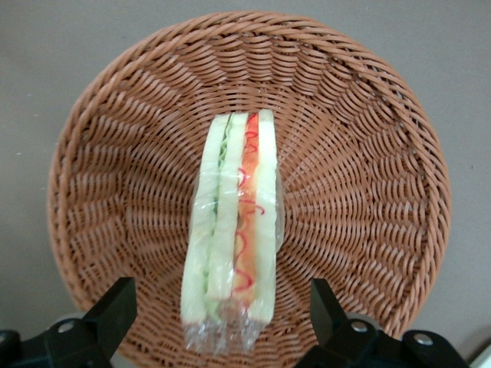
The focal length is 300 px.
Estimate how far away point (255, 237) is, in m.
0.166
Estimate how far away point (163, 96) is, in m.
0.235
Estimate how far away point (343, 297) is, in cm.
26.2
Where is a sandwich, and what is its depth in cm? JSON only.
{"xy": [232, 230], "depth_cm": 16.6}
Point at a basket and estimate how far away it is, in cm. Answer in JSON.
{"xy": [368, 153], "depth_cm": 24.6}
